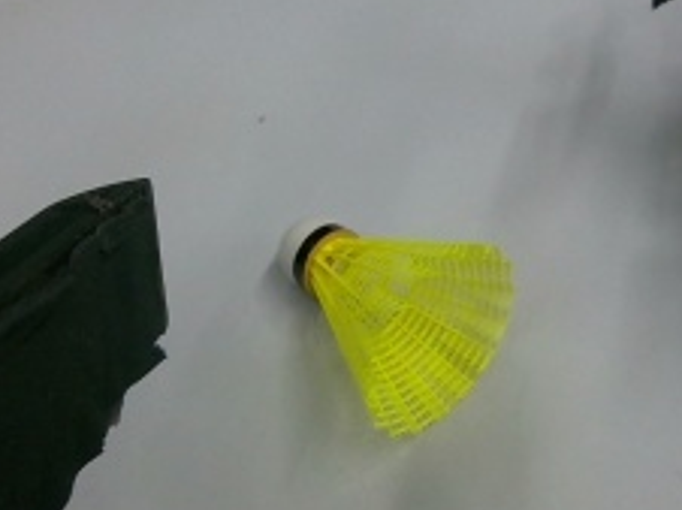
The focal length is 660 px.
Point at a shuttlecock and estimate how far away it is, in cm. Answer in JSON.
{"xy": [408, 321], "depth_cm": 22.7}
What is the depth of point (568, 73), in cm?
32.9
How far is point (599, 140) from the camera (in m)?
0.301
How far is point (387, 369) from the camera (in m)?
0.219
